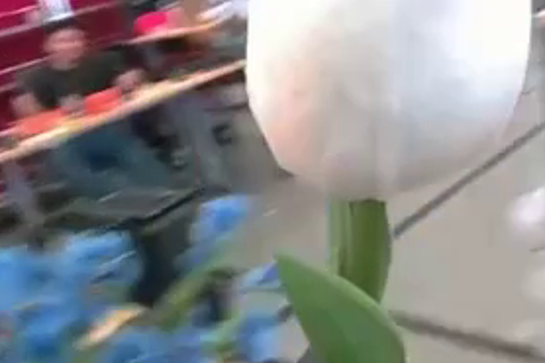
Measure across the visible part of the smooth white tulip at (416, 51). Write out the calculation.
True span ≈ 4.0 cm
Edge pixels: (247, 51), (528, 51)
Span in pixels = 528 − 247 = 281 px
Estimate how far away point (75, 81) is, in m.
3.299
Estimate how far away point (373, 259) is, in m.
0.098
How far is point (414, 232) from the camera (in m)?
2.947
